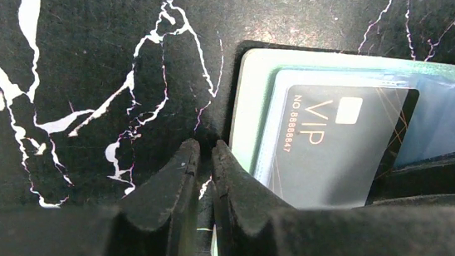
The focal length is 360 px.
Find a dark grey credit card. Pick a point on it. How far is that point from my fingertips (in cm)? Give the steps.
Where the fingertips would meet: at (204, 146), depth: about 14.9 cm
Dark grey credit card: at (344, 121), depth: about 14.2 cm
Forward = object depth - fingertip depth = 14.2 - 14.9 = -0.7 cm
Right of the fingertips: about 5.6 cm
Down from the fingertips: about -1.1 cm
Distance = sqrt(forward^2 + right^2 + down^2) = sqrt((-0.7)^2 + 5.6^2 + (-1.1)^2) = 5.7 cm
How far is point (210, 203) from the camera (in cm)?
16.5
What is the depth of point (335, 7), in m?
0.132
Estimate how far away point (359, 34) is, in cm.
13.8
